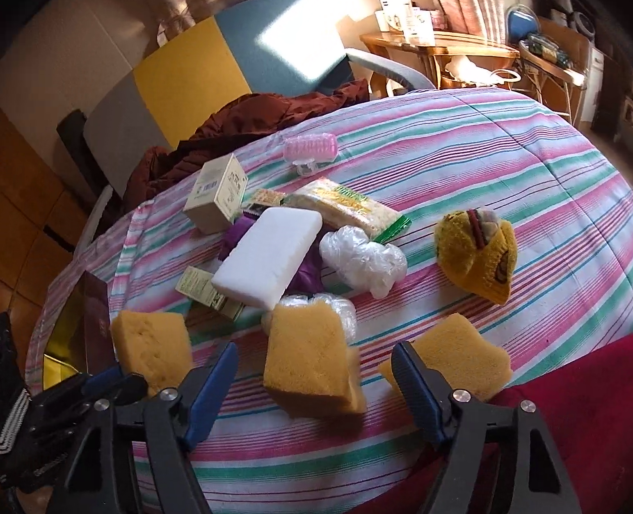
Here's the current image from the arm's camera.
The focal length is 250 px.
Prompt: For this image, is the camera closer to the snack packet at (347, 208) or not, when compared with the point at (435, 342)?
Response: No

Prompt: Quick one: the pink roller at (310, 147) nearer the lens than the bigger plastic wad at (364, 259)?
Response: No

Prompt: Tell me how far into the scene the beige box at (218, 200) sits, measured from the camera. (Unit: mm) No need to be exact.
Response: 271

